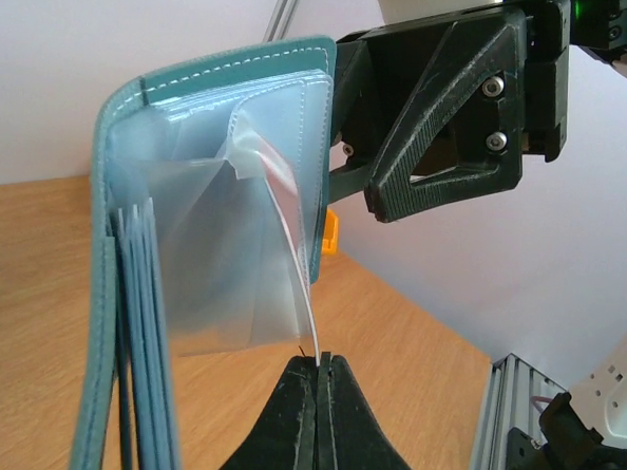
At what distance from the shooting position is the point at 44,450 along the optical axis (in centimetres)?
32.7

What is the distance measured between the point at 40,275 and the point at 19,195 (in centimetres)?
16.4

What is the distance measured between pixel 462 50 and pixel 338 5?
739mm

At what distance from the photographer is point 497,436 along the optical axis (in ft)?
1.90

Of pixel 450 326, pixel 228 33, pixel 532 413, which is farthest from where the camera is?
pixel 450 326

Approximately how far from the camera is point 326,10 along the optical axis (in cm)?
78.7

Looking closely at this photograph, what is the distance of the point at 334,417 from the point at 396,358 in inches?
23.33

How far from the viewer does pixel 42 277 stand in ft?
1.52

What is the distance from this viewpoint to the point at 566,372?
2.461 feet

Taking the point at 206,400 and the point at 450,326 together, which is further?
the point at 450,326

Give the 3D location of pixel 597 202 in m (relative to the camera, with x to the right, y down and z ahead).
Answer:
(0.459, -0.053, 0.659)

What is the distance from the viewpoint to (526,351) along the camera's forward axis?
770 mm

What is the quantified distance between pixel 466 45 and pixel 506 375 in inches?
28.27

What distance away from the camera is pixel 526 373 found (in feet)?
2.46

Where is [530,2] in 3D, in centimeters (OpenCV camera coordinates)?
(8.1, -8.7, 15.2)

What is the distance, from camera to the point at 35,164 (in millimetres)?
586

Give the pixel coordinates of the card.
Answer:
(303, 265)

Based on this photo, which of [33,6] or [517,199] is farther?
[517,199]
